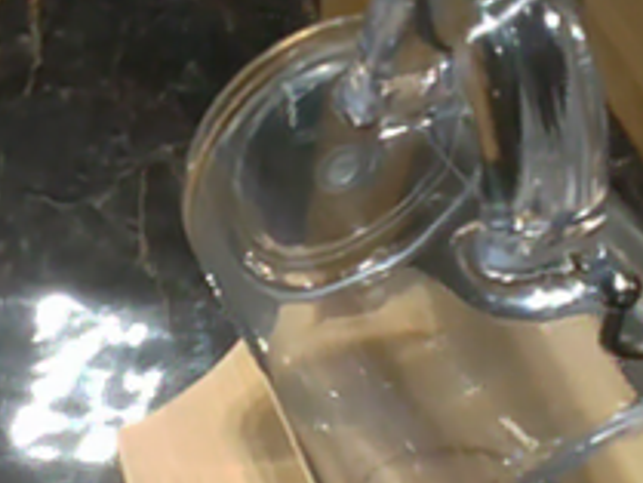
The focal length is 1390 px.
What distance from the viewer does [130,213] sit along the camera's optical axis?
1.469 ft

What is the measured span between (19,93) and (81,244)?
7.5 centimetres

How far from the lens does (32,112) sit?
477mm

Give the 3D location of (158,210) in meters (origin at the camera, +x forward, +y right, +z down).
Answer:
(0.450, -0.053, -0.010)

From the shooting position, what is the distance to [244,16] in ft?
1.705

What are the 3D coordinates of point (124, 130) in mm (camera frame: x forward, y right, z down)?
(474, -67, -38)

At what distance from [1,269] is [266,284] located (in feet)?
0.588

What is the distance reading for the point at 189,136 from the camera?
474mm

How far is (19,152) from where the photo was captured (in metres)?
0.464

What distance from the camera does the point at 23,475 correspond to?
378 millimetres

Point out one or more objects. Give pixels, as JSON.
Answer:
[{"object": "cup", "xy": [355, 195]}]

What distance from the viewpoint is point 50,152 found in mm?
465

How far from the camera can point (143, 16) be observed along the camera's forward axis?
0.515 meters
